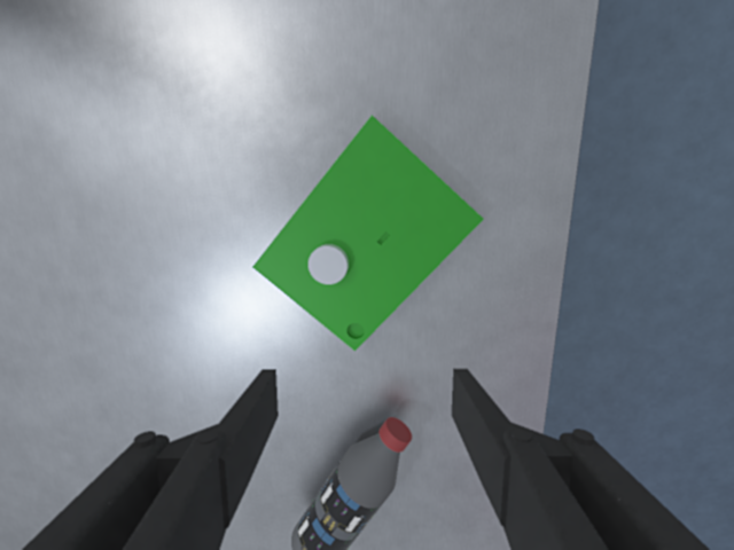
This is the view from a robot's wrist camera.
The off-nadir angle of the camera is 16 deg.
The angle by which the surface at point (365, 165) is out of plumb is 90 deg.
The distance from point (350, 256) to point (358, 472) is 20.6cm.
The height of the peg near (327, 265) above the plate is 0.9cm.
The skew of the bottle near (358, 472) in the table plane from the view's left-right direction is 60 deg.
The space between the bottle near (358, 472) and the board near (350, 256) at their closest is 7.6cm.
